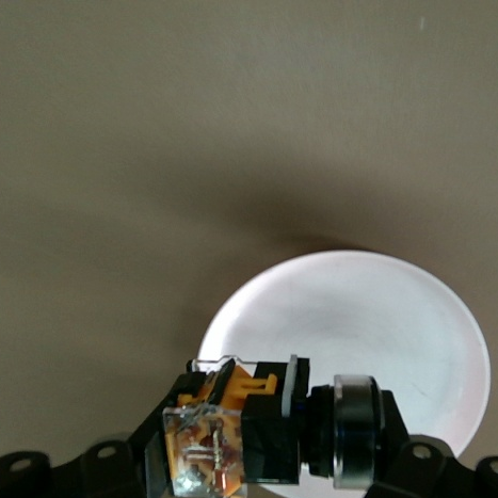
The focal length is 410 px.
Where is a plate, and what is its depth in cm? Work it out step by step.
Position in the image: (394, 320)
Endpoints: (242, 287), (489, 380)
Span in the image = √((489 − 242)² + (380 − 287)²) = 264 px
Actual span ≈ 17.1 cm
Distance from the camera = focal length × actual span ÷ span in the image = 410 × 17.1 ÷ 264 = 26.6 cm
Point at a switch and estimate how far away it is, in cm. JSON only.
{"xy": [275, 427], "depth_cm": 11.9}
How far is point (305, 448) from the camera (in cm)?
12.8
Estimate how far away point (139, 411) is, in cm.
29.1
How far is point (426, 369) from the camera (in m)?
0.28
